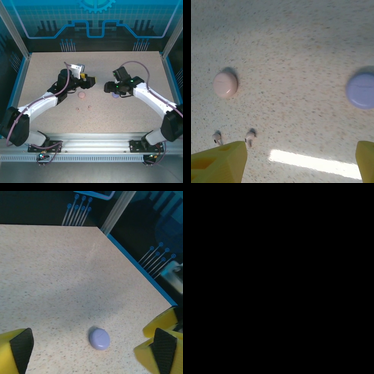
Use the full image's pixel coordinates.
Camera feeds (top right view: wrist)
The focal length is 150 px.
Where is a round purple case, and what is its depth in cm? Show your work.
Pixel: (365, 91)
Edge pixels: (365, 73), (365, 109)
Size in pixels = 109 - 73 = 36 px
Physical size ≈ 4.7 cm
Depth = focal length * physical size / size in pixels = 150 * 4.7 / 36 = 19.6 cm
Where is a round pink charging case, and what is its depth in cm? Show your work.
Pixel: (225, 84)
Edge pixels: (222, 97), (228, 71)
Size in pixels = sqrt((228 - 222)^2 + (97 - 71)^2) = 27 px
Physical size ≈ 4.9 cm
Depth = focal length * physical size / size in pixels = 150 * 4.9 / 27 = 27.2 cm
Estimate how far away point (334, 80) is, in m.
0.222
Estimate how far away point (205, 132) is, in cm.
31.4
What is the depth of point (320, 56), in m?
0.228
